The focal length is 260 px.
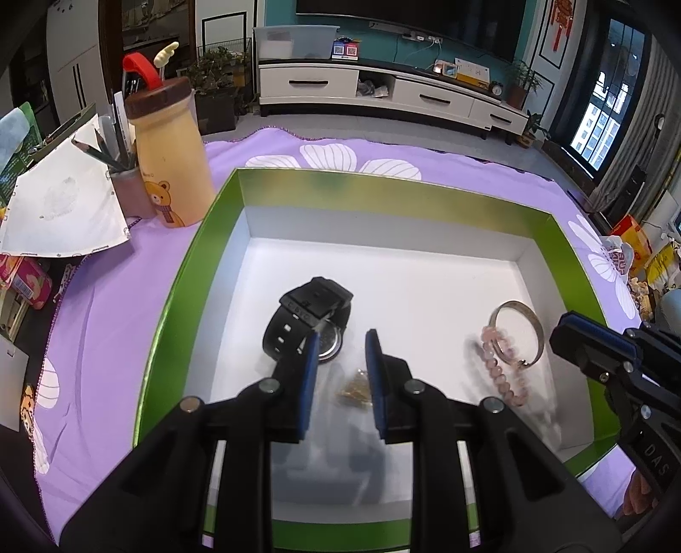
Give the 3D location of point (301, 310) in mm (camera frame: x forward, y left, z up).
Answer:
(114, 17, -18)

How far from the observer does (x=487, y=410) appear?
0.204 ft

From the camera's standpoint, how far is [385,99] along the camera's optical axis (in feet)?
4.720

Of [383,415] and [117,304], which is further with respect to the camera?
[117,304]

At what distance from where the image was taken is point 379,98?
143.9cm

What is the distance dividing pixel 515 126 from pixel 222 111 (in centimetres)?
217.0

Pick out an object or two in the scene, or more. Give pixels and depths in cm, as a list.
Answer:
- gold trinket bag [356,389]: 15.4 cm

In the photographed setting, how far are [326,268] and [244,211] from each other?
3.17 inches

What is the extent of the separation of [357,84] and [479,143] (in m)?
0.999

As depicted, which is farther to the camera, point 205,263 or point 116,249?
point 116,249

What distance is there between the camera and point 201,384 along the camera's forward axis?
0.127m

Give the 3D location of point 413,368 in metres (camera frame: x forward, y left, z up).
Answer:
(0.165, -0.050, -0.068)

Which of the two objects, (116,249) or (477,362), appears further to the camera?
(116,249)

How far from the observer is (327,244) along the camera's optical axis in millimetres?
224

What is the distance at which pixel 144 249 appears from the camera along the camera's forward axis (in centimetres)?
20.3

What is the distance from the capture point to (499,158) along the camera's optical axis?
1.507 m

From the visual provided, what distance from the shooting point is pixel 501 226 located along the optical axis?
0.198m

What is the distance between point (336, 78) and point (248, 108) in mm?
624
